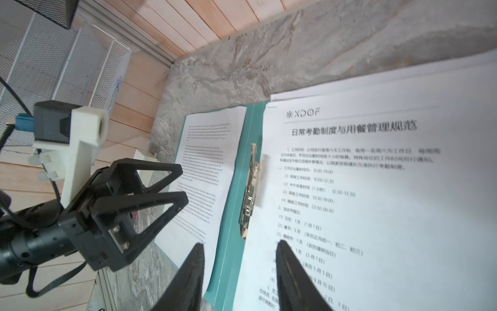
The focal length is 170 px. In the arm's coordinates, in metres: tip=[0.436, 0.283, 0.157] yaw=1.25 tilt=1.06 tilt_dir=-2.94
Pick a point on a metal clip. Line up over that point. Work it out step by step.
Metal clip: at (250, 194)
Spot straight below the gripper: (317, 239)
Error right in the image: about -0.084 m
Error up in the image: about 0.054 m
Image right, in the arm's axes = (cos(yaw), sin(yaw)) = (cos(1.25), sin(1.25)) = (0.315, 0.949)
Image up, in the arm's axes = (-sin(yaw), cos(yaw)) = (-0.949, 0.315)
Move = error right * image right + error up * image up = -0.084 * (0.315, 0.949) + 0.054 * (-0.949, 0.315) = (-0.078, -0.063) m
New position = tip + move = (0.436, 0.283) + (-0.078, -0.063) = (0.358, 0.220) m
Distance to move = sqrt((-0.078)^2 + (-0.063)^2) = 0.100 m
Lined up already (within 0.02 m)? 0.100 >= 0.02, so no
